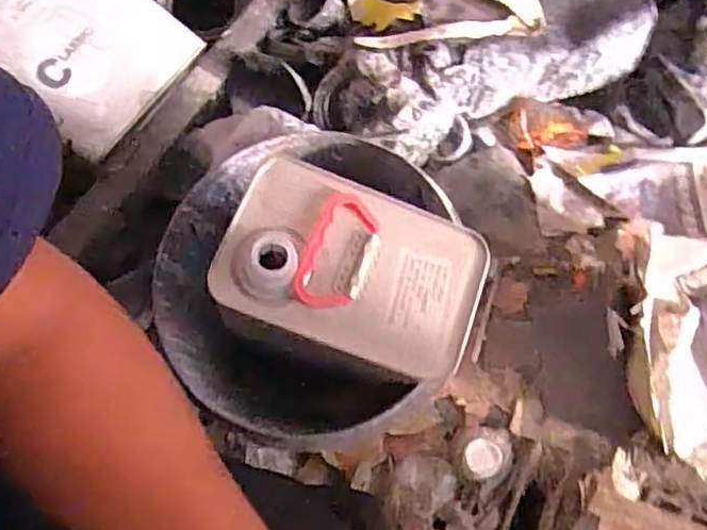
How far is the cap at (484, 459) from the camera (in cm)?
69.5
